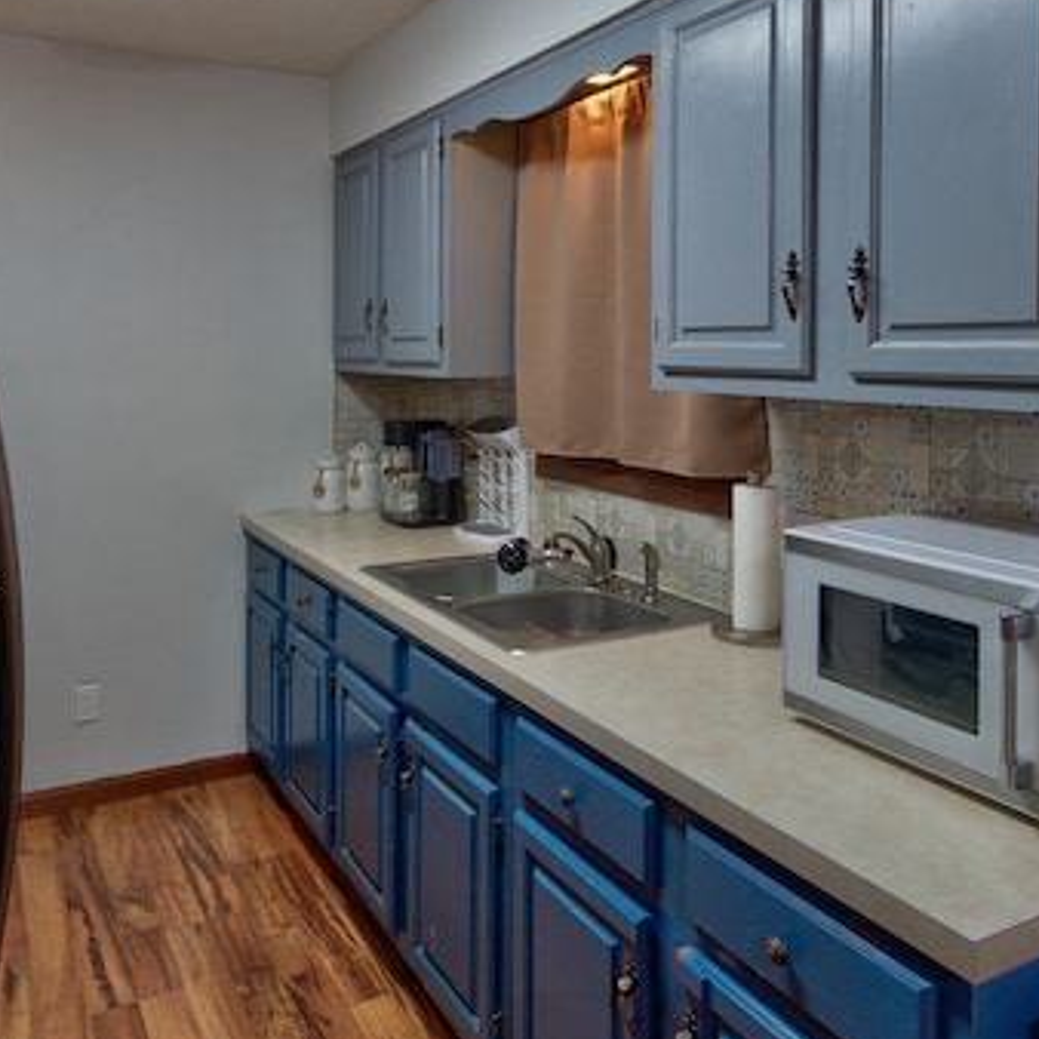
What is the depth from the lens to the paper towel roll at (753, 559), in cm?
198.8
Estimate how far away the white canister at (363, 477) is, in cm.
356.8
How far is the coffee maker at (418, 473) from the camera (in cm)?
333.2
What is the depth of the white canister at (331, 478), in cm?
352.5
